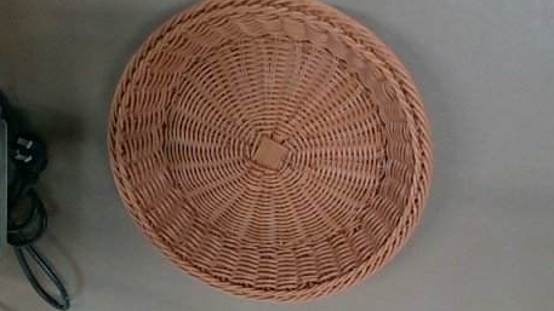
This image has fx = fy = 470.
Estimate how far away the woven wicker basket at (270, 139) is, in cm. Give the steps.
True size ≈ 28.5 cm
Edge pixels: (109, 147), (430, 147)
Size in pixels = 430 − 109 = 321 px
Distance from the camera = focal length × true size / size in pixels = 470 × 28.5 / 321 = 41.7 cm
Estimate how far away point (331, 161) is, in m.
0.449
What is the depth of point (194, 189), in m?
0.482
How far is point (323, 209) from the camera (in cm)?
47.3
